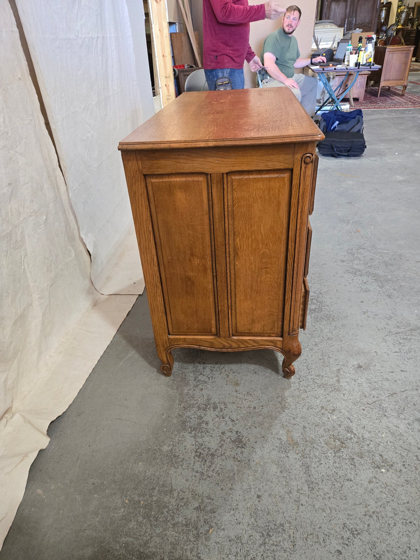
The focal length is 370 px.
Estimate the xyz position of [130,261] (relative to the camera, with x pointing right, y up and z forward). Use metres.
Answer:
(-0.53, 0.12, 2.50)

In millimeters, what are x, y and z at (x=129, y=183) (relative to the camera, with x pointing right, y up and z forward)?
(-271, 323, 1251)

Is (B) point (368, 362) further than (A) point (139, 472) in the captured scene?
Yes

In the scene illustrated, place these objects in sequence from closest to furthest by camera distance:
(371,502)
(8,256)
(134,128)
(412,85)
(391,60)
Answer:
1. (371,502)
2. (8,256)
3. (134,128)
4. (391,60)
5. (412,85)

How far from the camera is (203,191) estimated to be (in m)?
1.23

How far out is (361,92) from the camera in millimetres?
6566

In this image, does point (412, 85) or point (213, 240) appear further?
point (412, 85)

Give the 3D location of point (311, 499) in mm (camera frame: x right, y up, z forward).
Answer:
(309, -672, 1140)

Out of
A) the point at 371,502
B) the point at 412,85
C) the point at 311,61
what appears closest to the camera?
the point at 371,502

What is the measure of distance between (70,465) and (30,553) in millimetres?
263

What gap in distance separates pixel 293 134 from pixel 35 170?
3.54ft

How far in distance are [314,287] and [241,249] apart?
37.9 inches

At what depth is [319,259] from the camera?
238cm

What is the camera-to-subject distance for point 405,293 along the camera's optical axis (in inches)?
79.7

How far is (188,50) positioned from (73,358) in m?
5.24

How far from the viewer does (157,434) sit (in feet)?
4.50

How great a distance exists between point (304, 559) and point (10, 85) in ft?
6.06

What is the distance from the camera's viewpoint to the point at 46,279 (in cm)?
166

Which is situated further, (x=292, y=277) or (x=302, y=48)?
(x=302, y=48)

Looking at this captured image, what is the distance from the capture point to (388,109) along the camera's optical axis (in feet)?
20.0

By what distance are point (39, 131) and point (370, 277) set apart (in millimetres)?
1865

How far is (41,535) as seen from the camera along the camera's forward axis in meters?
1.10

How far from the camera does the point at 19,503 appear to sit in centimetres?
118
